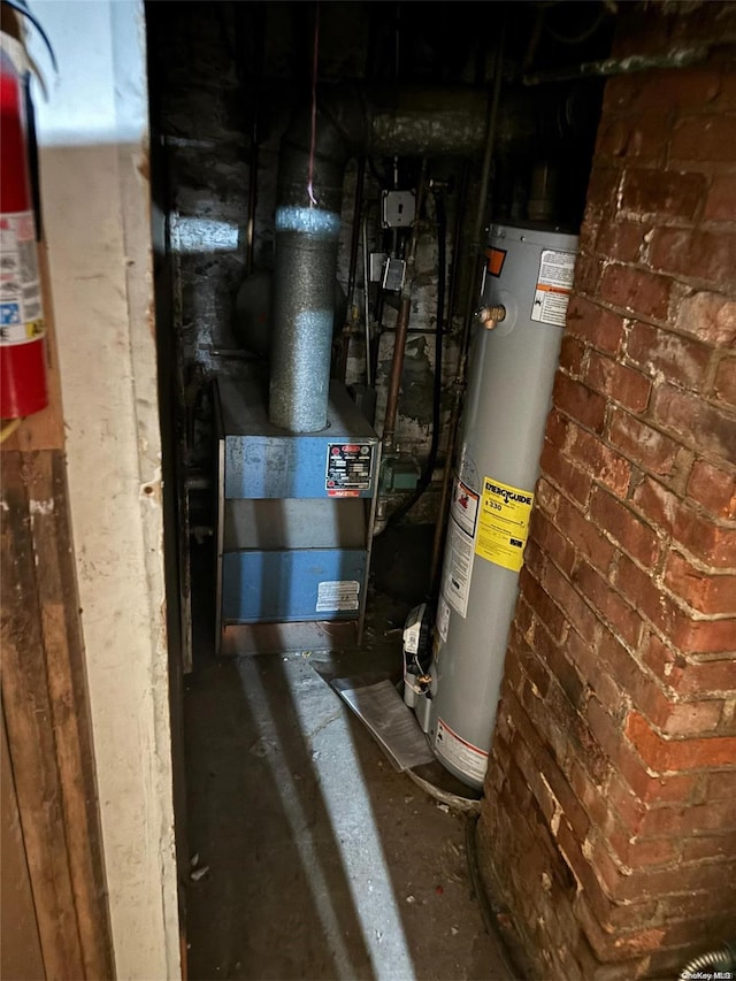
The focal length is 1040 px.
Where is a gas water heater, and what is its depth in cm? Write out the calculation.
Location: (495, 491)
Opposite edges: (453, 772), (536, 229)
Apparent size = sqrt((536 - 453)^2 + (772 - 229)^2) = 549 px
True size: about 135.0 cm
Depth = focal length * true size / apparent size = 1040 * 135.0 / 549 = 255.7 cm
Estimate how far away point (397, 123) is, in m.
2.864
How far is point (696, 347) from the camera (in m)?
1.870
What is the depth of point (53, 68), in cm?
144.8
